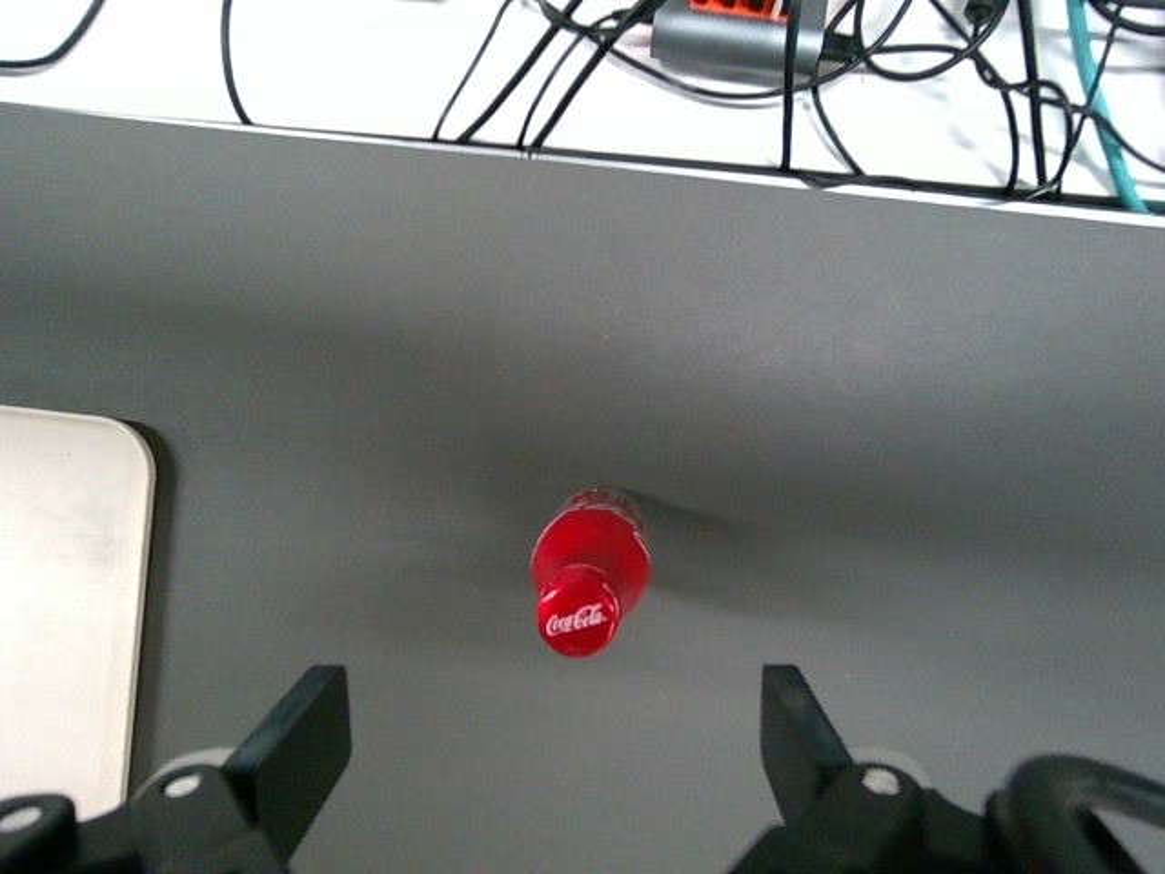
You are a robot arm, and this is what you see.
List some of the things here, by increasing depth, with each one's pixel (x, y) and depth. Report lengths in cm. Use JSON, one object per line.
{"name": "red Coca-Cola bottle", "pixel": [590, 567], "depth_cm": 24.4}
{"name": "teal cable", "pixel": [1087, 70], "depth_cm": 39.2}
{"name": "white rectangular tray", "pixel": [77, 490], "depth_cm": 42.0}

